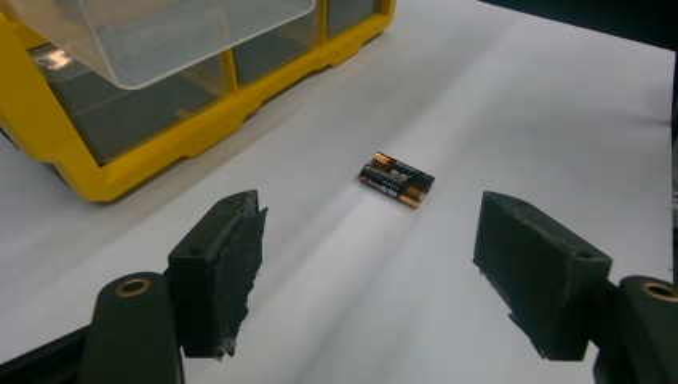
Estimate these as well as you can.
Which of the surface at (517, 112) and the surface at (520, 322) is at the front, depth-wise?
(A) the surface at (517, 112) (B) the surface at (520, 322)
Answer: B
Which of the surface at (287, 242) and the surface at (274, 39) is at the front, depth-wise?
(A) the surface at (287, 242) (B) the surface at (274, 39)
Answer: A
Which of the surface at (296, 93) and the surface at (165, 191) is at the front, depth-wise?
(A) the surface at (296, 93) (B) the surface at (165, 191)
Answer: B
What depth does the camera see the surface at (109, 136) at?
(A) 22 centimetres (B) 11 centimetres (C) 5 centimetres (D) 45 centimetres
Answer: A
